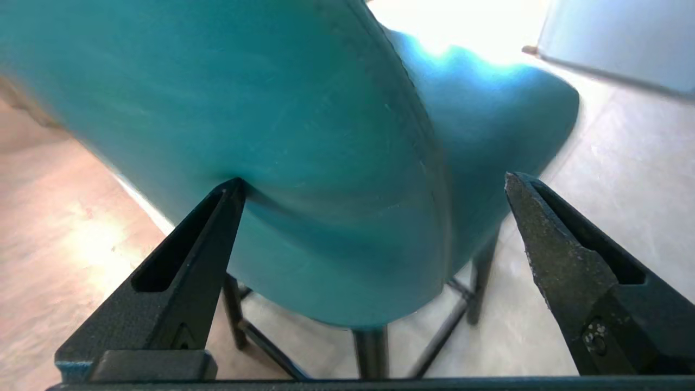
Q: Give me the range from the camera to the spot at pixel [59, 216]. (in centimeters)
A: Approximately 112.0 centimeters
Q: Not the pixel distance, the real one: how far is the spot at pixel [619, 168] from the spot at pixel [485, 169] in centimeters?
A: Approximately 123.4 centimeters
Q: depth of the spot at pixel [485, 169]
(in centimeters)
A: Approximately 24.9 centimeters
Q: how far away is the spot at pixel [619, 168] from the camera in this shot
(in centimeters)
A: Approximately 116.6 centimeters
